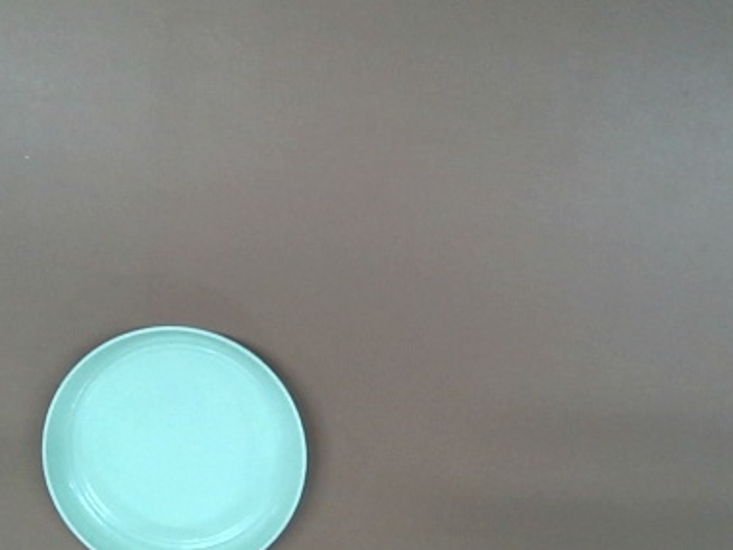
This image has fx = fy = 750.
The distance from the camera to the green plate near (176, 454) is 560 millimeters.
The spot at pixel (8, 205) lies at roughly 542 millimeters from the camera.
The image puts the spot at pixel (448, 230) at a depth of 561 millimeters.
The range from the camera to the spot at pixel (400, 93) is 551 millimeters.
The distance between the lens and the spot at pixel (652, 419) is 581 millimeters.
